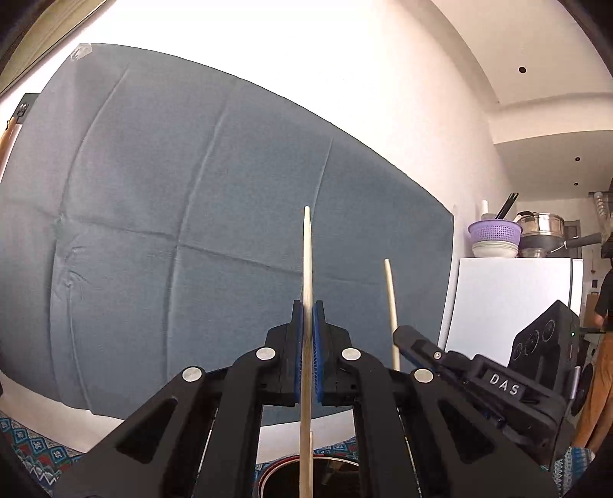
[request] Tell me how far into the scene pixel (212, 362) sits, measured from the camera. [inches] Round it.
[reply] 12 inches
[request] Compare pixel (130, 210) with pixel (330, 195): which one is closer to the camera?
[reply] pixel (130, 210)
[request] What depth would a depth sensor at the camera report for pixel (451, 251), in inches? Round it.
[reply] 28 inches
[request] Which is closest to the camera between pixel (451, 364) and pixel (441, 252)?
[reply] pixel (451, 364)
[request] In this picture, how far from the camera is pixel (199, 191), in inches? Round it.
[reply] 12 inches
